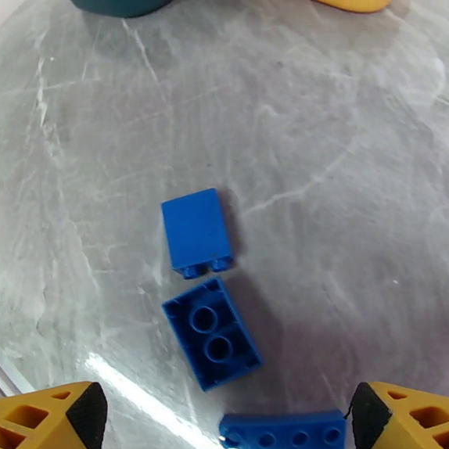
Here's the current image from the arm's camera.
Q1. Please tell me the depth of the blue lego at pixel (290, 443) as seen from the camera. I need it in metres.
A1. About 0.131 metres from the camera.

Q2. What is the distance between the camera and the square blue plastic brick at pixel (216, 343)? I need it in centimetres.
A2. Roughly 15.4 centimetres from the viewpoint.

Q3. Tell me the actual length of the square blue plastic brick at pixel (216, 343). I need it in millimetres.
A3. around 48 millimetres

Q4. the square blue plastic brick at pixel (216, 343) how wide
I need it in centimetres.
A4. Roughly 3.2 centimetres.

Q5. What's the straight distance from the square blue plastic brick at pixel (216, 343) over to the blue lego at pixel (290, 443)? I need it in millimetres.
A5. approx 63 millimetres

